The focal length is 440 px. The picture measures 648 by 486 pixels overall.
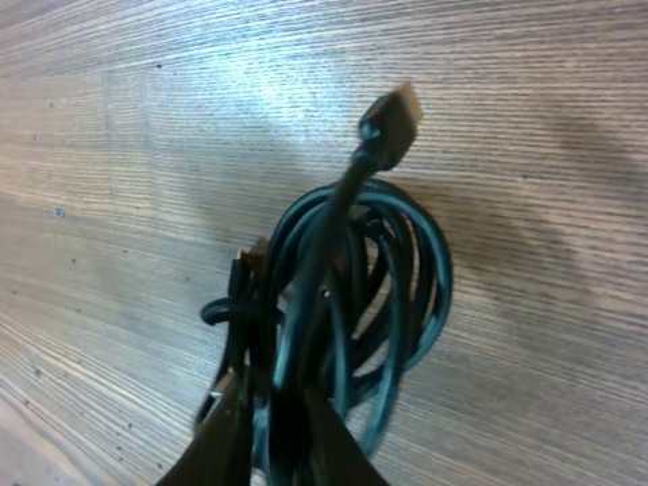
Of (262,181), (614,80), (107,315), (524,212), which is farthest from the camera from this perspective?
(107,315)

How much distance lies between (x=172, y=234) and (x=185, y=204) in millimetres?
24

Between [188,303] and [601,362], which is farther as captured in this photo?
[188,303]

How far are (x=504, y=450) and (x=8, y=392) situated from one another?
481 millimetres

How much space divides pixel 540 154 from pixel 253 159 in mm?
132

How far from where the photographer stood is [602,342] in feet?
0.579

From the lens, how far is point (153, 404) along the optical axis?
0.314 m

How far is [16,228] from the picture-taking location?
35.7 centimetres

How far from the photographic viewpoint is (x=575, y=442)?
0.617 feet

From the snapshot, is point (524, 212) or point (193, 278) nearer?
point (524, 212)

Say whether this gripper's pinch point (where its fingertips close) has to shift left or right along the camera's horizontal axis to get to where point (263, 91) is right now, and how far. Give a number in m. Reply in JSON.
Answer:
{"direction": "left", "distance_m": 0.020}

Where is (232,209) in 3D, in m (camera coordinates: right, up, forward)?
(-0.052, 0.019, 0.244)

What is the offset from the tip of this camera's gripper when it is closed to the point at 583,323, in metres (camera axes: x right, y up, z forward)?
(0.109, 0.004, 0.084)

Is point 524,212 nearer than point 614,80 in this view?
No

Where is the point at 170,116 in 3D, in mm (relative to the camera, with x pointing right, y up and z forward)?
(-91, 75, 251)

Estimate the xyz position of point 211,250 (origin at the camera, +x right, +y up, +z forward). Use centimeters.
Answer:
(-6.8, -0.4, 25.7)

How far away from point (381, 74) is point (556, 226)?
9.3cm

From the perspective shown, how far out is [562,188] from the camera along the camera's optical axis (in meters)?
0.172

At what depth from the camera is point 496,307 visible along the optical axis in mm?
191

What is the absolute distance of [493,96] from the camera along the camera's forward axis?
0.576 feet

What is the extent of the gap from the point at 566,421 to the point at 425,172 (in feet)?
0.383

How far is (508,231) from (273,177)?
113 millimetres

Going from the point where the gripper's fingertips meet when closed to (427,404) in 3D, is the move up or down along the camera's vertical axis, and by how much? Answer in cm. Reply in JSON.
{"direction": "down", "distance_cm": 4.2}

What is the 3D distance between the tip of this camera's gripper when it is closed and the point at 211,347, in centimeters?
19.2

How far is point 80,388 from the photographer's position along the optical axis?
35.9cm

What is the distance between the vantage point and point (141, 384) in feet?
1.038

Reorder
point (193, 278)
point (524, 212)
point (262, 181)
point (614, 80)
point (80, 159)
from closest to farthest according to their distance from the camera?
point (614, 80) → point (524, 212) → point (262, 181) → point (193, 278) → point (80, 159)
